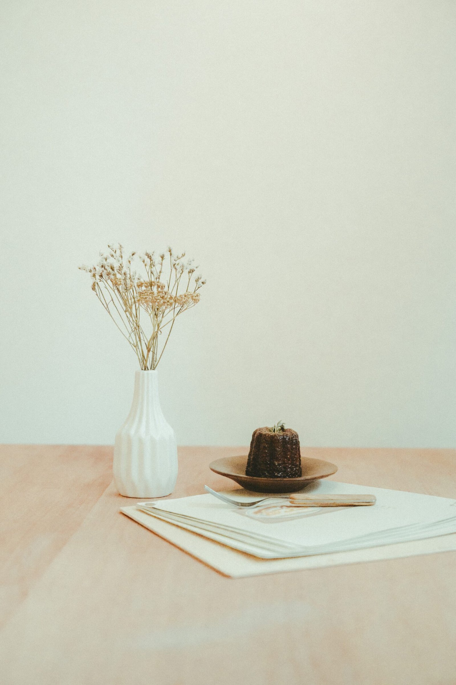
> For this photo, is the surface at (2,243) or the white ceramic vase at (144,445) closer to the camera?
The white ceramic vase at (144,445), by the look of it.
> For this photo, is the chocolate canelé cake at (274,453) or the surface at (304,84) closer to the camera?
The chocolate canelé cake at (274,453), by the look of it.
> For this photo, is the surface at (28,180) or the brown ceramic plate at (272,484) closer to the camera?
The brown ceramic plate at (272,484), by the look of it.
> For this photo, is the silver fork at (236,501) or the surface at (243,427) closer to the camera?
The silver fork at (236,501), by the look of it.
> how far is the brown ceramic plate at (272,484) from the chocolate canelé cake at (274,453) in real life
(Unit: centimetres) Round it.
Best guess: 4 centimetres.
